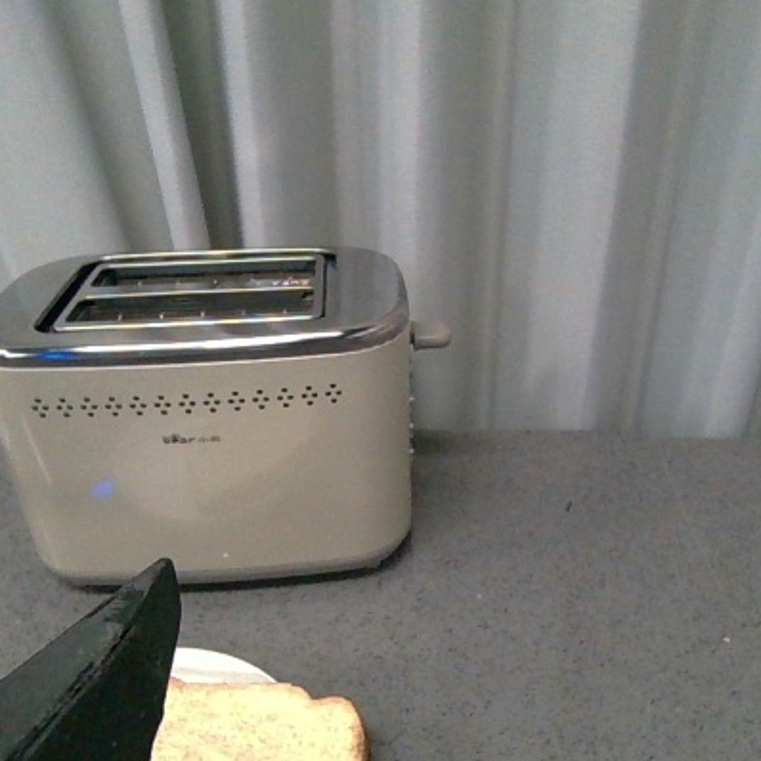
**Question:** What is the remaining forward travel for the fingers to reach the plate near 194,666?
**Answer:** ~8.7 inches.

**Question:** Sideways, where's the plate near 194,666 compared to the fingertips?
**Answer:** Left: 5.2 inches.

